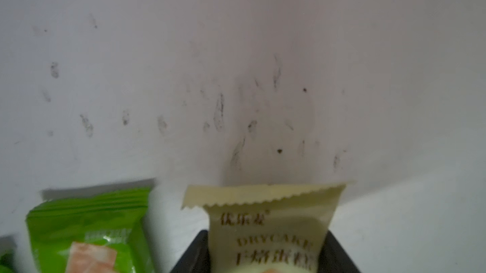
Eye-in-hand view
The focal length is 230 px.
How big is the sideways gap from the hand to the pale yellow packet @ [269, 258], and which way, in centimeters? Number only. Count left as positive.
-0.2
